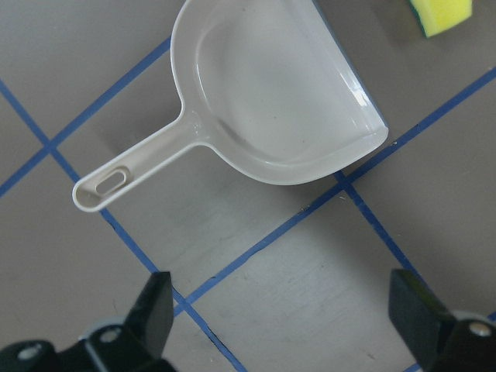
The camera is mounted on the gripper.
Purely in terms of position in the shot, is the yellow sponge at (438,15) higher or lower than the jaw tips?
higher

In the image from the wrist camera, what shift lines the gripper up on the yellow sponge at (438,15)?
0.161 m to the right and 0.159 m up

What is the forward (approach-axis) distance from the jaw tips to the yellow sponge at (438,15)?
0.230 m

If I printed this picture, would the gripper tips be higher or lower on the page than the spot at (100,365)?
higher

